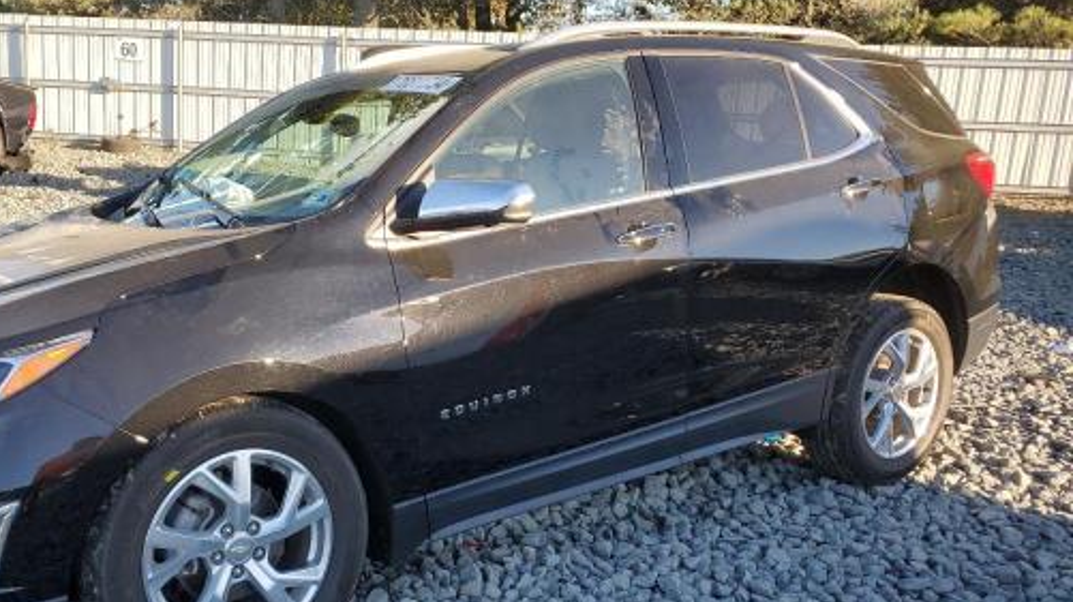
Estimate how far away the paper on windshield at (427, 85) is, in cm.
383.4
